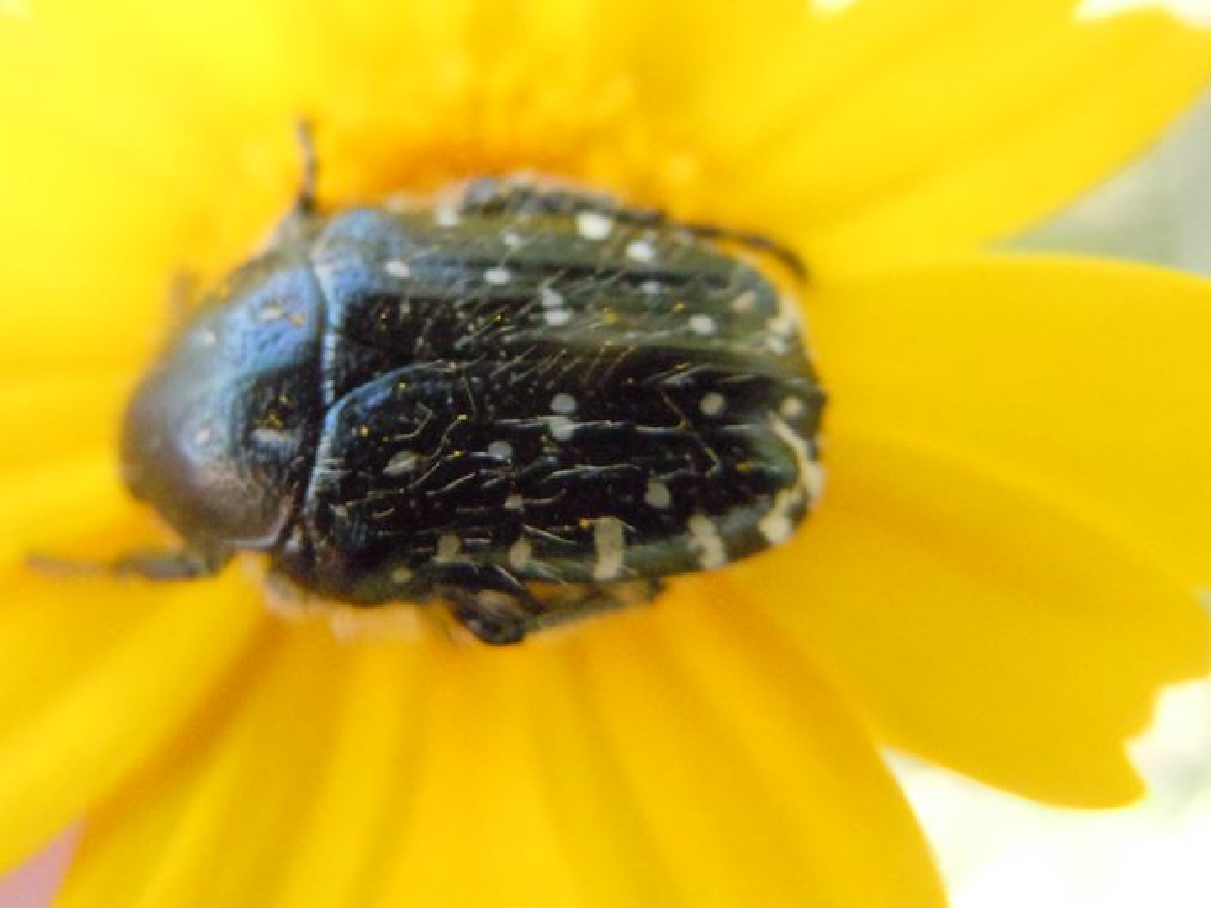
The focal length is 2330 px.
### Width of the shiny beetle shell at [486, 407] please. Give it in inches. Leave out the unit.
0.3

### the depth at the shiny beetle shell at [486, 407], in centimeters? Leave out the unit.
3.6

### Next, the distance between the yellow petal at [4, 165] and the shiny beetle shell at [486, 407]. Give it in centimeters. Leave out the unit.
1.0

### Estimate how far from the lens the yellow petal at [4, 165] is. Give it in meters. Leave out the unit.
0.040

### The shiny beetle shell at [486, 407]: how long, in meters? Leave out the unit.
0.011

